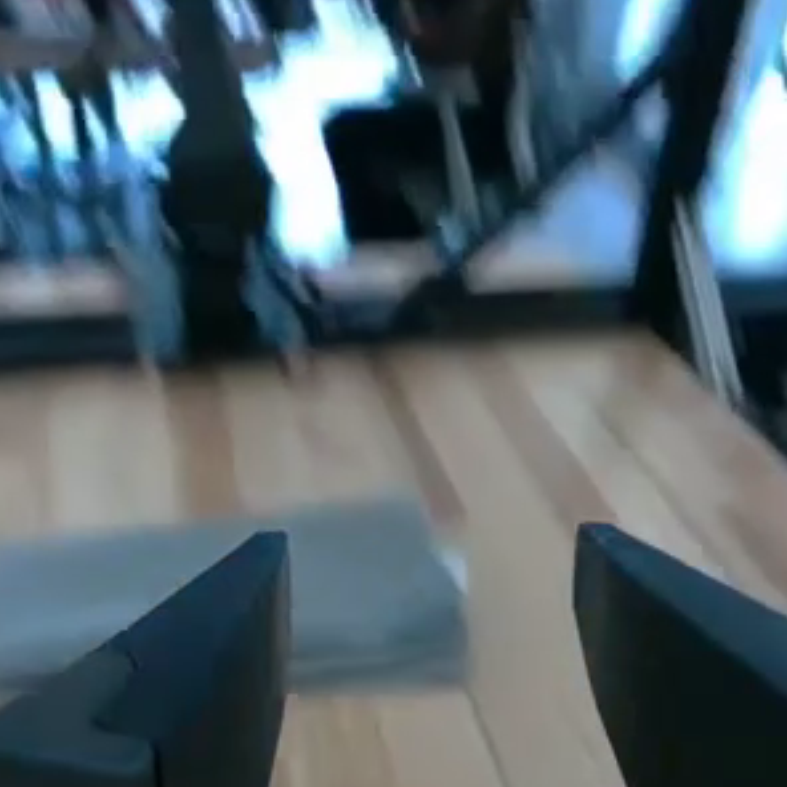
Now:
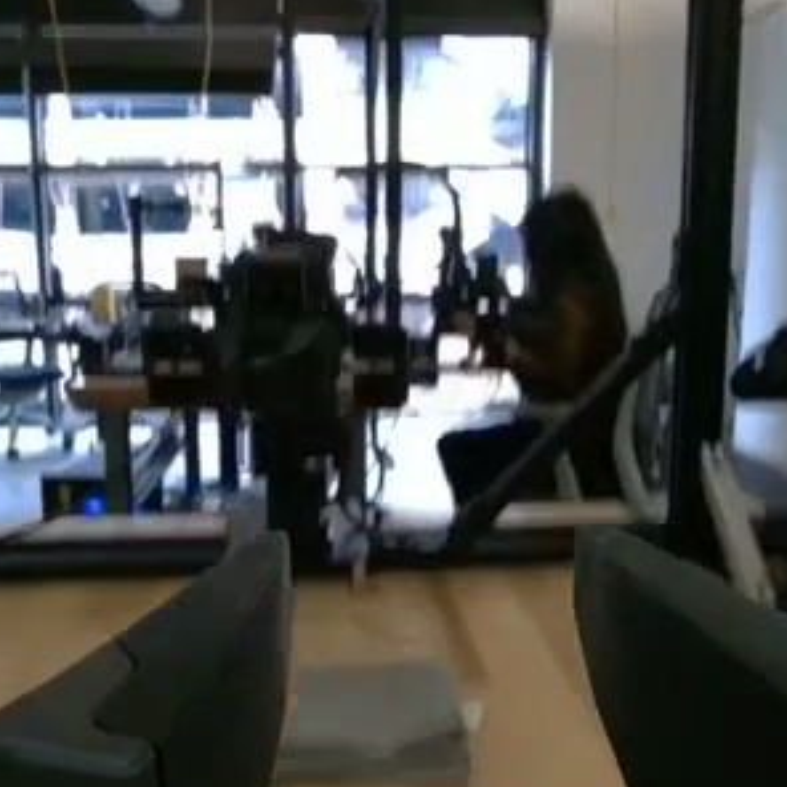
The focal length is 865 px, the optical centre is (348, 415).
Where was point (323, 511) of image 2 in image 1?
[247, 289]
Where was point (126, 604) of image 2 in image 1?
[21, 421]
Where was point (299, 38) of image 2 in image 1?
out of view
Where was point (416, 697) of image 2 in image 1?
[398, 561]
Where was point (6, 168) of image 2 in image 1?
out of view
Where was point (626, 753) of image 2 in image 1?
on the gripper
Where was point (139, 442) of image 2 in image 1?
out of view
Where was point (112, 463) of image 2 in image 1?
out of view
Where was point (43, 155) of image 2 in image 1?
out of view
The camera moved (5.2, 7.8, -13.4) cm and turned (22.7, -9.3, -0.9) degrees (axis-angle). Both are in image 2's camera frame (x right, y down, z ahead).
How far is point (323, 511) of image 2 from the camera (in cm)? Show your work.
In image 1: (247, 289)
Lens distortion: small
With the camera's turn undone = (247, 289) rotated by (-22.7, 9.3, 0.9) degrees = (388, 637)
Parallax in y = 637 - 511 = 126 px
Pixels from centre = 637 - 415 = 222 px
Depth = (focal length * move down - pixels from centre * move ahead) / parallax = (865 * 7.8 - 222 * (-13.4)) / 126 = (6747 - (-2974.8)) / 126 = 9721.8 / 126 = 77.2 cm
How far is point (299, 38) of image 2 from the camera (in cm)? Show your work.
In image 1: out of view, so can't triangulate
Depth by eye ~ 473.3 cm
